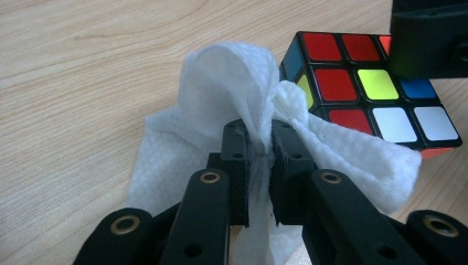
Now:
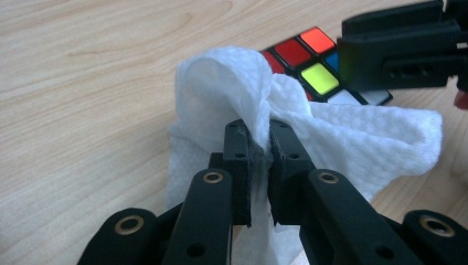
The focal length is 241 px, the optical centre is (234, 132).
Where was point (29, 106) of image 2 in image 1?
[32, 95]
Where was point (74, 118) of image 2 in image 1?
[82, 109]
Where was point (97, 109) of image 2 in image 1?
[107, 100]
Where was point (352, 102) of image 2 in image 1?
moved
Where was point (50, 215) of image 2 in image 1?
[57, 218]
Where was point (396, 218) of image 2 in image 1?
hidden
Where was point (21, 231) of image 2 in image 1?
[26, 234]
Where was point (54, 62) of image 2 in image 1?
[59, 46]
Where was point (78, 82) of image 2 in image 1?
[86, 68]
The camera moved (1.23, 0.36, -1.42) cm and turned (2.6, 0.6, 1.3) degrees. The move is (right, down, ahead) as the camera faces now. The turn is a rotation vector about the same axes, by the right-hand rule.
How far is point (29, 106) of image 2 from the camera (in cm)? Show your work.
Same point in image 1: (32, 95)
Lens distortion: small
Without the rotation = (32, 95) rotated by (-2.6, -0.6, -1.3) degrees = (28, 110)
Shift in y = 110 − 106 = 4 px, too small to triangulate
Estimated depth ≈ 14.4 cm
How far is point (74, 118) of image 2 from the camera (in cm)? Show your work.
Same point in image 1: (82, 109)
Lens distortion: small
Without the rotation = (82, 109) rotated by (-2.6, -0.6, -1.3) degrees = (79, 123)
Shift in x = 79 − 74 = 5 px, too small to triangulate
Estimated depth ≈ 14.5 cm
